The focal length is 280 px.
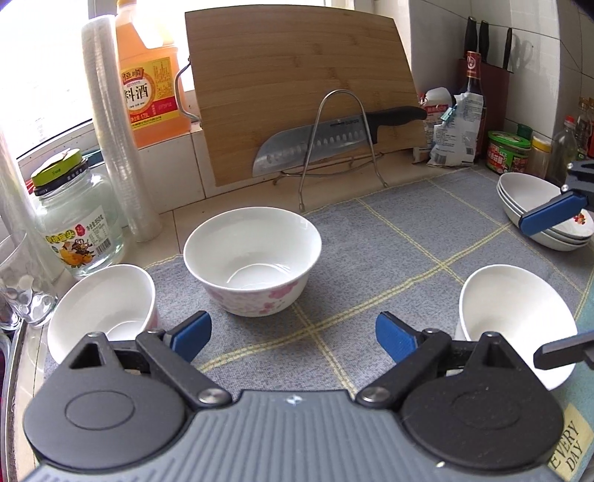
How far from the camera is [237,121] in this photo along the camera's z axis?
0.987 feet

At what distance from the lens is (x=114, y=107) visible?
0.23m

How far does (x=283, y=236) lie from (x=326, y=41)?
0.30m

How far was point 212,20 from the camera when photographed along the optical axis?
0.836ft

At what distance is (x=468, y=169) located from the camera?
448 millimetres

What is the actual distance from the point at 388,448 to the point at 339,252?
24.9 cm

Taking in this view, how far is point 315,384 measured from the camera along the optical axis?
17.6cm

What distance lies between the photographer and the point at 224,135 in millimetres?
300

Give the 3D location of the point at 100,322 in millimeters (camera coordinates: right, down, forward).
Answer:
(-177, 68, 202)

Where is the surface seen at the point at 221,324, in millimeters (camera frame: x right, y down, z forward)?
(-60, 63, 218)

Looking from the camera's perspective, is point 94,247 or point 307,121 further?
point 307,121

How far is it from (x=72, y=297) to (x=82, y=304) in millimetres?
12

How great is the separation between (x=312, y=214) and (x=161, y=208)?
0.23 meters

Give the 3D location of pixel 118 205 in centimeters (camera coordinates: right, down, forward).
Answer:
(-22.6, -5.6, 30.4)

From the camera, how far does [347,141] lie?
0.35m

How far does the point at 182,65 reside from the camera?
11.83 inches

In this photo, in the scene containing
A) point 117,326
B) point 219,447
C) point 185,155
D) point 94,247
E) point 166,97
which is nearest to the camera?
point 219,447

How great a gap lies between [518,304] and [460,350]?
0.500 ft

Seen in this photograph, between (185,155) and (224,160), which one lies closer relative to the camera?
(224,160)

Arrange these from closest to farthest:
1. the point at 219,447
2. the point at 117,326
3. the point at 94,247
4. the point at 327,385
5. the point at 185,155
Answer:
1. the point at 219,447
2. the point at 327,385
3. the point at 117,326
4. the point at 94,247
5. the point at 185,155

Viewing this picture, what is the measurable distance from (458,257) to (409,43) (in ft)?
1.46

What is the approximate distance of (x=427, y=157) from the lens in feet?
1.55

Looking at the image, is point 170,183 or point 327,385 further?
point 170,183
